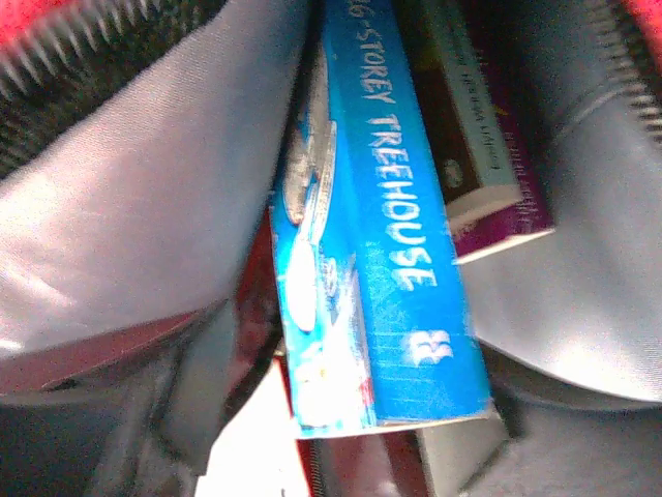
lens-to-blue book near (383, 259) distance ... 92 millimeters
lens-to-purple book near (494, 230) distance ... 165 millimeters
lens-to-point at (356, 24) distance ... 120 millimeters
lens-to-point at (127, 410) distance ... 64 millimeters
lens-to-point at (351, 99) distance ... 109 millimeters
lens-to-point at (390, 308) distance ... 87 millimeters
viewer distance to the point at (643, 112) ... 124 millimeters
